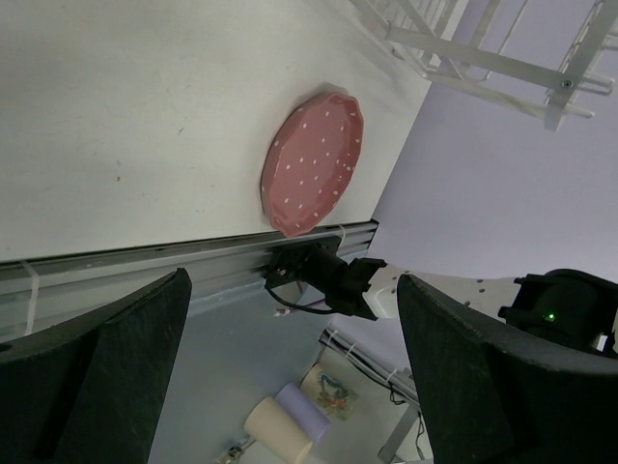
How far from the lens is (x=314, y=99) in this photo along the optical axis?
0.433 metres

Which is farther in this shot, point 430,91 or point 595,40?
point 430,91

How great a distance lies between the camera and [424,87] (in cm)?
70.2

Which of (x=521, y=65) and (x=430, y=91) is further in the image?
(x=430, y=91)

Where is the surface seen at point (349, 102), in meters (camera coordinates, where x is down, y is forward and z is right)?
(-0.166, 0.478, 0.052)

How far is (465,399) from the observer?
8.4 cm

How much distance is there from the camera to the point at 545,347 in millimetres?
78

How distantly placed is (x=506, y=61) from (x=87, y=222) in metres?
0.376

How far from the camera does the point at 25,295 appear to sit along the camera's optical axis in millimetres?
273

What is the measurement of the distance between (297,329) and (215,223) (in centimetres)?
41.5

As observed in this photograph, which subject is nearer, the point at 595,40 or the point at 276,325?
the point at 595,40

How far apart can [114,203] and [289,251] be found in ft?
0.956

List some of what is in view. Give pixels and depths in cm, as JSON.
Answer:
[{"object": "pink plate", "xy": [314, 165], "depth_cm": 49.9}]

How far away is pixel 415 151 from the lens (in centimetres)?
80.2

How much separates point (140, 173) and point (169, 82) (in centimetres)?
7.5

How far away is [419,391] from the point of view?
0.119 metres

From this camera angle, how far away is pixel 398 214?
2.743 feet

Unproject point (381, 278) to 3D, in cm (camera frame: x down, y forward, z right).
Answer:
(6.1, 51.9, 10.2)
